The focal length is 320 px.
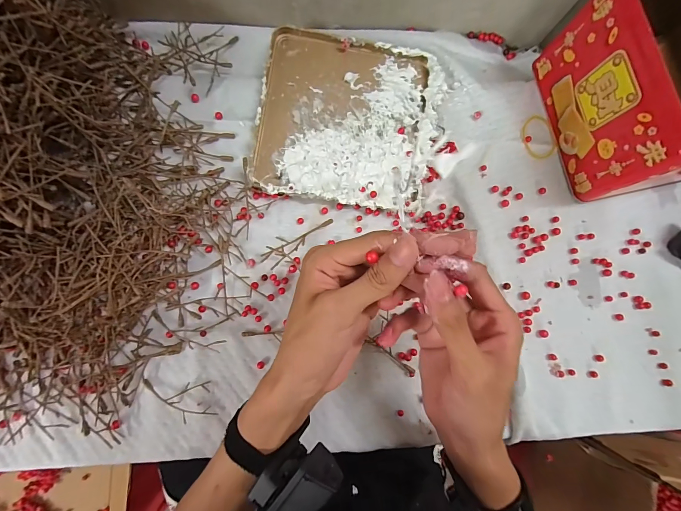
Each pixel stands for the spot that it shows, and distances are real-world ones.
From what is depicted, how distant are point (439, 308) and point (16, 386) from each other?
384mm

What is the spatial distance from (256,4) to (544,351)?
1.633 ft

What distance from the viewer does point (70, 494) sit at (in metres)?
0.545

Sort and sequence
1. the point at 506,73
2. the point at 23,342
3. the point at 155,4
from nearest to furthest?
the point at 23,342
the point at 155,4
the point at 506,73

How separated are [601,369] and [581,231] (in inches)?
6.08

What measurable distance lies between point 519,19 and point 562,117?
0.141 metres

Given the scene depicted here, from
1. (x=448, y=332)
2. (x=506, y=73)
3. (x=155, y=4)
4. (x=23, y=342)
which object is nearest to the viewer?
(x=448, y=332)

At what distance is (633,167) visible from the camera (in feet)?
0.992

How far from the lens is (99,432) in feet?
0.997

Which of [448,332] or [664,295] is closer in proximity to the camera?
[448,332]

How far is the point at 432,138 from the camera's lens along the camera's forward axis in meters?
0.359

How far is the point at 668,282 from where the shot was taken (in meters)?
0.370

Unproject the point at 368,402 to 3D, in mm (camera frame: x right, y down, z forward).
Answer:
(29, 153, 335)

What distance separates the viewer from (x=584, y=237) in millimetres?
367

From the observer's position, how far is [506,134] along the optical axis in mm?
370

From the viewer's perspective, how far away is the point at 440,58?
0.379 m

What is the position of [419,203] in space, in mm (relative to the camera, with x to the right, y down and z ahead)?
(86, -57, 349)

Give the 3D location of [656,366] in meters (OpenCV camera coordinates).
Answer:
(0.354, 0.124, 0.360)

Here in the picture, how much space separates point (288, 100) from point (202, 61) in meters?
0.108

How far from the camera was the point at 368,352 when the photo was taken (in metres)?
0.338

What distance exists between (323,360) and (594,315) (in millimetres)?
343

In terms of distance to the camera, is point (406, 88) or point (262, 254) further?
point (406, 88)

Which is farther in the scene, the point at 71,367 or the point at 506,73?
the point at 506,73
